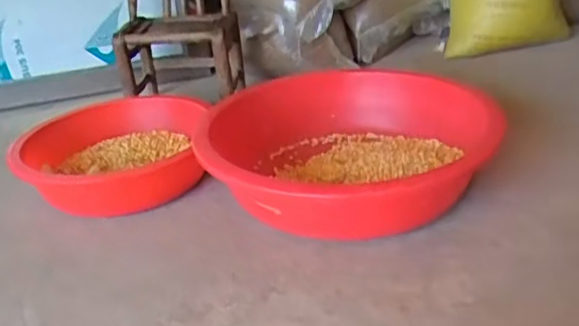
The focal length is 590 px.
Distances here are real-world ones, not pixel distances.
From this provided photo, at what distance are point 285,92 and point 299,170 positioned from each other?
200 millimetres

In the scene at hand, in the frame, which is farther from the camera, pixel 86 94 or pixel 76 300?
pixel 86 94

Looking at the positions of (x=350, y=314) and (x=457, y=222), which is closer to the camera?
(x=350, y=314)

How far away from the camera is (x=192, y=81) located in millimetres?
2002

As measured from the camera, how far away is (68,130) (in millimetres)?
1585

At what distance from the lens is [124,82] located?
1.786 meters

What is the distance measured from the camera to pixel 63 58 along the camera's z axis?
1.942 m

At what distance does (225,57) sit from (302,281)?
0.819 metres

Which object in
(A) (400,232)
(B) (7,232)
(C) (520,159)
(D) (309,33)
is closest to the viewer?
(A) (400,232)

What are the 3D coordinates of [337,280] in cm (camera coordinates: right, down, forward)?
(8.9, 22.1, 110.9)

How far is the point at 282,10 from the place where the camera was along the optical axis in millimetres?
1833

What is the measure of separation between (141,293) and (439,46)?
1.637 meters

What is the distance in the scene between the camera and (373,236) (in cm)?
117.0

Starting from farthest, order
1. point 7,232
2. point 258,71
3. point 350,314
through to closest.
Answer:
point 258,71 → point 7,232 → point 350,314

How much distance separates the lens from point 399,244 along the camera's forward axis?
1167 millimetres

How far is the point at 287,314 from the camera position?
3.408 feet

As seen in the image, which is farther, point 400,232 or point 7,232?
point 7,232

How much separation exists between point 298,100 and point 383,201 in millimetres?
520

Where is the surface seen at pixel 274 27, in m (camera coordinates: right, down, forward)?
(-0.047, -0.423, 1.843)

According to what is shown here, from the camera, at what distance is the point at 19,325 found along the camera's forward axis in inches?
41.17

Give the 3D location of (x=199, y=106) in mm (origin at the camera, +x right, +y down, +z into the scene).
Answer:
(-234, -147, 1534)

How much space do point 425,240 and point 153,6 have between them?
117.7 cm

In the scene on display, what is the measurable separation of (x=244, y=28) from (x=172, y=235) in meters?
0.964
